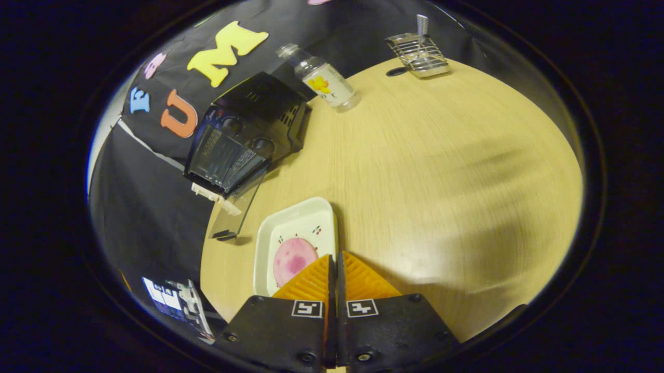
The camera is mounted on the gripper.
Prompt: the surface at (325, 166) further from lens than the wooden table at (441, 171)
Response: yes

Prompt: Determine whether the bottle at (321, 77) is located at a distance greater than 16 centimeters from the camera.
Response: yes

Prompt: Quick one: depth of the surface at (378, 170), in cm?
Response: 16.6 centimeters

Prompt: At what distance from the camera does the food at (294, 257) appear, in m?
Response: 0.170 meters

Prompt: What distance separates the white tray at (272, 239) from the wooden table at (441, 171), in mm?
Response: 227 millimeters

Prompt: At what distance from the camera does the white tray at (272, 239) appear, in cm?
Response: 21.8 centimeters

